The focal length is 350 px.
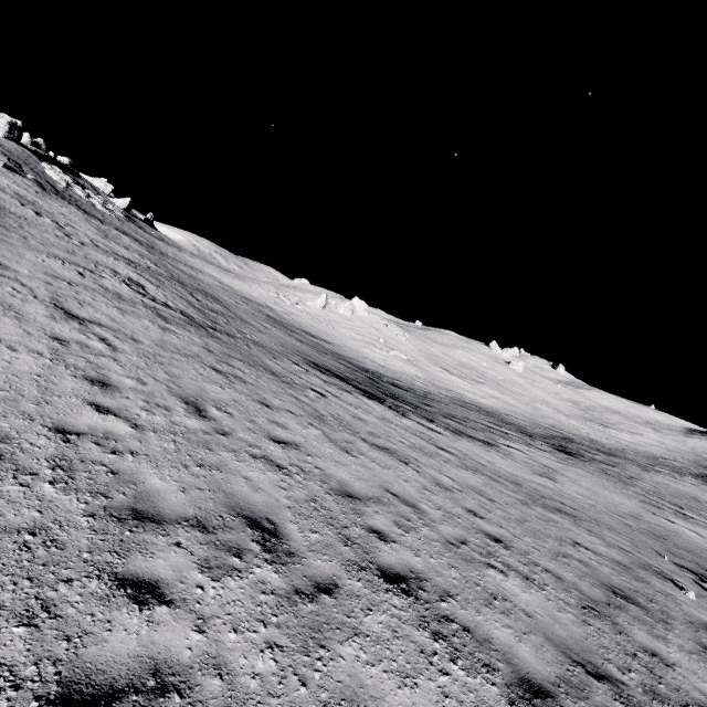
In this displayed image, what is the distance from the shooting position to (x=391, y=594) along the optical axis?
17.7 ft

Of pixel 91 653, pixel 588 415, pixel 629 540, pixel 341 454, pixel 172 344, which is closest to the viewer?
pixel 91 653

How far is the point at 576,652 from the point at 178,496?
22.9ft

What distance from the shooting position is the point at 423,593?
5.70 m

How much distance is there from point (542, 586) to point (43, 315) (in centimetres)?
1384

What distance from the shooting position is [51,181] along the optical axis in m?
34.2

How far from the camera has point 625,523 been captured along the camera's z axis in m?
15.3

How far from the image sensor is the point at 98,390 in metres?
7.30

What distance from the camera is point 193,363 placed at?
36.4 feet

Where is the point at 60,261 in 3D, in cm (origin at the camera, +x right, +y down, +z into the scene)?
(-1243, -391, 1498)

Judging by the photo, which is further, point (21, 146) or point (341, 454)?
point (21, 146)

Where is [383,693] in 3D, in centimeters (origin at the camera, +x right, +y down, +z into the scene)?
(34, 376, 391)

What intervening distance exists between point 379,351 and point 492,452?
86.2ft

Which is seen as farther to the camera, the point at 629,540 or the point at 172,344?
the point at 629,540

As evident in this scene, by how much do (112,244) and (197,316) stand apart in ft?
41.5

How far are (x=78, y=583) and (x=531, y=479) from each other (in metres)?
16.9

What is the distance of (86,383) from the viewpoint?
733 cm

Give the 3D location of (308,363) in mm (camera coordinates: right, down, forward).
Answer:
(-2434, 571, 19234)

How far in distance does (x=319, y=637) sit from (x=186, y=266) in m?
38.7

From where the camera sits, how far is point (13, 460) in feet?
15.7

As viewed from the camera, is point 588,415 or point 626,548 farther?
point 588,415

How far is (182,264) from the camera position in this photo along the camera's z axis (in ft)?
121

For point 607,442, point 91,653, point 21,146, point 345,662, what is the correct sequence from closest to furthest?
point 91,653
point 345,662
point 21,146
point 607,442
